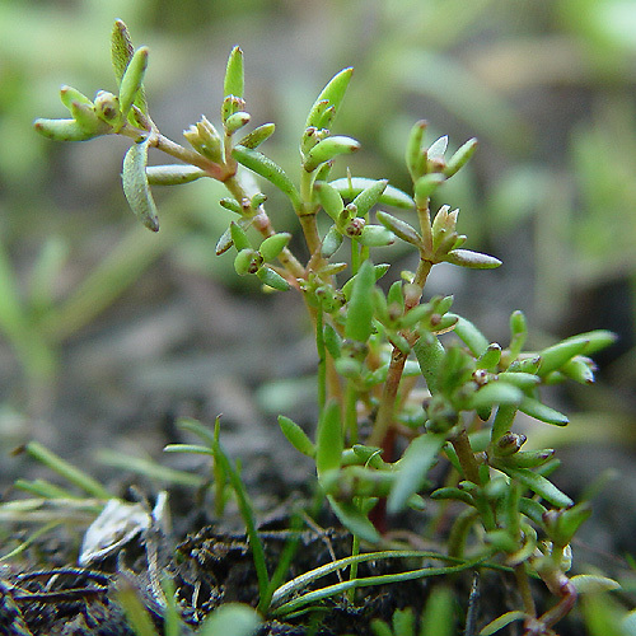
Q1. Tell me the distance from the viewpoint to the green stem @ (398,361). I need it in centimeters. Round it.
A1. Somewhere near 6 centimeters.

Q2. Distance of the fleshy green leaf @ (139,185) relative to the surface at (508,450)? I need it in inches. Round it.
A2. 1 inch or so.

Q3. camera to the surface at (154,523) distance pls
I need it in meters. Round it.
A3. About 0.06 meters from the camera.

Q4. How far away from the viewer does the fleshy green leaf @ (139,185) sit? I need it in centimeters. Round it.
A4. Roughly 5 centimeters.

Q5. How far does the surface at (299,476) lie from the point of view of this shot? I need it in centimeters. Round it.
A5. Looks like 7 centimeters.

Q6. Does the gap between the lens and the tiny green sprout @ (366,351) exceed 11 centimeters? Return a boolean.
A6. False

